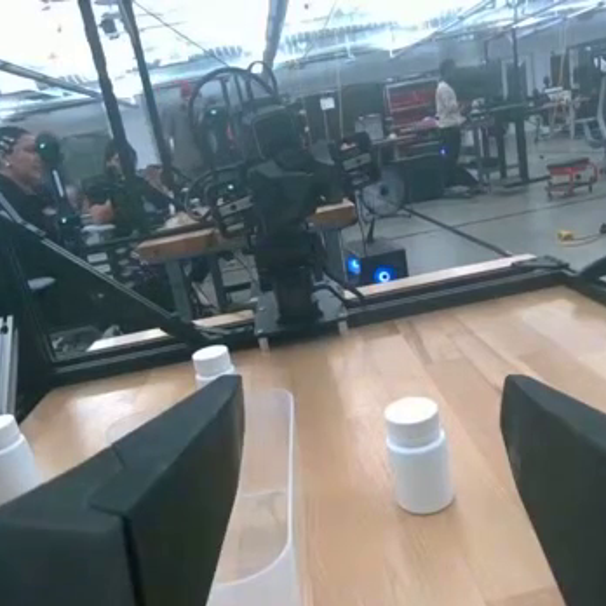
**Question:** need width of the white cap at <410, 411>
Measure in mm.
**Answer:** 34 millimetres

